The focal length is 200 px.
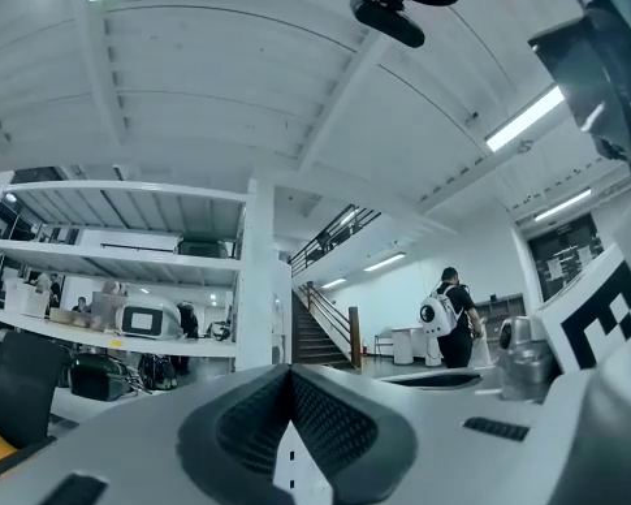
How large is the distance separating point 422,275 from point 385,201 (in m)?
2.180

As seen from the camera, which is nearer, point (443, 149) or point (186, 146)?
point (186, 146)

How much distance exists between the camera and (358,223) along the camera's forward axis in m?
4.509

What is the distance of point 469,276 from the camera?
10.209ft

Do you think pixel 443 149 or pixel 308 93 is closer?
pixel 308 93

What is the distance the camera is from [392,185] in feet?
8.475

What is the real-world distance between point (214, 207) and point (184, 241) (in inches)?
11.40

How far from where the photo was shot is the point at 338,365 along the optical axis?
352.4cm

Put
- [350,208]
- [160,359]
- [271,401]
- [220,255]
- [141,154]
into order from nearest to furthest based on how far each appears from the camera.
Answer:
[271,401], [220,255], [141,154], [160,359], [350,208]

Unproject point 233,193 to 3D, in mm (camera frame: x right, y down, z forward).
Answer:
(-464, -351, 1056)

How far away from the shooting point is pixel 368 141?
75.64 inches

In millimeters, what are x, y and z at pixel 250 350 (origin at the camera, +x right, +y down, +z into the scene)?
(-421, 654, 1157)

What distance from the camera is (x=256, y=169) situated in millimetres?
1775

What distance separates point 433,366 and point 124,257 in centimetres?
434.5

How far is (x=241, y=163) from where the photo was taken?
1801mm

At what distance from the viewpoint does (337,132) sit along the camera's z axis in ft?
5.938

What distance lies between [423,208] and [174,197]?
3.119m

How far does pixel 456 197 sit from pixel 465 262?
1.378 m

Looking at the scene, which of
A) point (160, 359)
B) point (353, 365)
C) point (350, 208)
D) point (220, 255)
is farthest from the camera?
point (350, 208)

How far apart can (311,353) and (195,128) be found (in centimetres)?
392.0

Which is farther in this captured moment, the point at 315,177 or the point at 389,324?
the point at 389,324

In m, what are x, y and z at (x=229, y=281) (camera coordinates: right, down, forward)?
(-0.590, 0.199, 1.258)

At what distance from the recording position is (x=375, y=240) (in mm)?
4043
